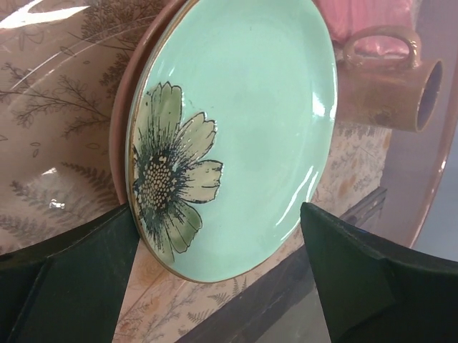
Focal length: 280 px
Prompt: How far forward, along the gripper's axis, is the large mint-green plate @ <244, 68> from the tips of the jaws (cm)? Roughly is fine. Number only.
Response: 8

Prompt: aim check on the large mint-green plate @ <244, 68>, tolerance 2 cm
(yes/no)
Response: no

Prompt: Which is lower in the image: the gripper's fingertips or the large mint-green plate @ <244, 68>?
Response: the gripper's fingertips

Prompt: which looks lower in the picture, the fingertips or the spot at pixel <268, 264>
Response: the spot at pixel <268, 264>

